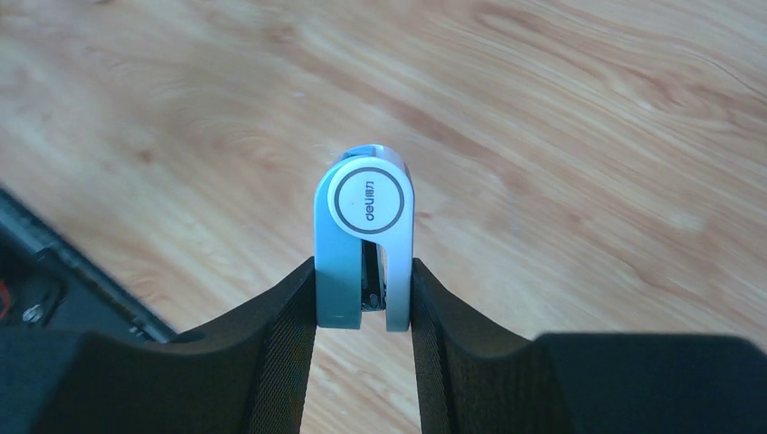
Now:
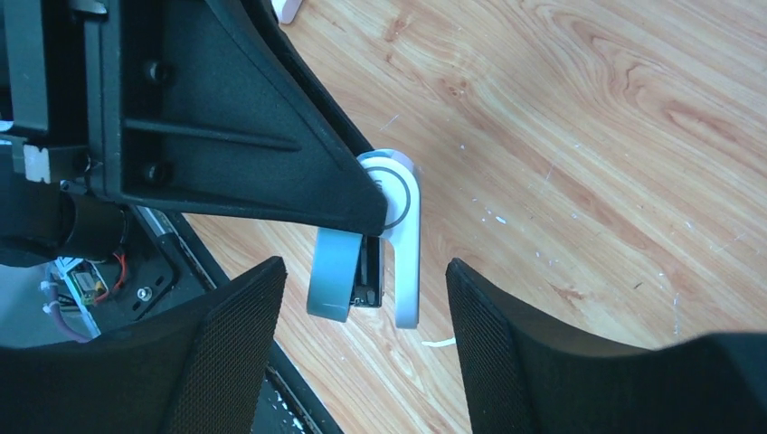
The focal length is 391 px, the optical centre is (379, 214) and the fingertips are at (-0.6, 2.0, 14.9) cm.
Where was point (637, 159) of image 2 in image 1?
[456, 69]
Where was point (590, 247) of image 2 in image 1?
[429, 166]
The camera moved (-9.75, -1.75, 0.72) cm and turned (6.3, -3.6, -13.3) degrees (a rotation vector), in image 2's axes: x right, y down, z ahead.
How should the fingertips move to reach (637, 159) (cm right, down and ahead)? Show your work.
Match in image 1: (456, 69)
Lens distortion: small
Without the rotation = (456, 69) rotated by (-6.3, 3.6, 13.3) degrees = (505, 138)
Disparity in x = 505 - 637 = -132 px
Pixels from centre = 505 - 379 = 126 px
Depth = (focal length * move right - pixels from centre * move ahead) / disparity = (391 * (-9.75) - 126 * 0.72) / (-132) = (-3812.25 - 90.72) / (-132) = -3902.97 / (-132) = 29.6 cm
Right of the camera: about 19.8 cm
Down from the camera: about -4.2 cm
From the fingertips = (right, down, depth) - fingertips = (19.8, -4.2, 29.6) - (-0.6, 2.0, 14.9) = (20.4, -6.2, 14.7) cm
Between the fingers? no
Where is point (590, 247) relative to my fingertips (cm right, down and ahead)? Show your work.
Match in image 1: (429, 166)
Lens distortion: small
Without the rotation = (429, 166) rotated by (-6.3, 3.6, 13.3) degrees = (458, 224)
Disparity in x = 458 - 590 = -132 px
Pixels from centre = 458 - 379 = 79 px
Depth = (focal length * move right - pixels from centre * move ahead) / disparity = (391 * (-9.75) - 79 * 0.72) / (-132) = (-3812.25 - 56.88) / (-132) = -3869.13 / (-132) = 29.3 cm
Right of the camera = (x - centre x) * depth / focal length = (590 - 379) * 29.3 / 391 = 15.8 cm
Down from the camera = (y - centre y) * depth / focal length = (247 - 214) * 29.3 / 391 = 2.5 cm
From the fingertips = (right, down, depth) - fingertips = (15.8, 2.5, 29.3) - (-0.6, 2.0, 14.9) = (16.4, 0.5, 14.4) cm
Between the fingers? no
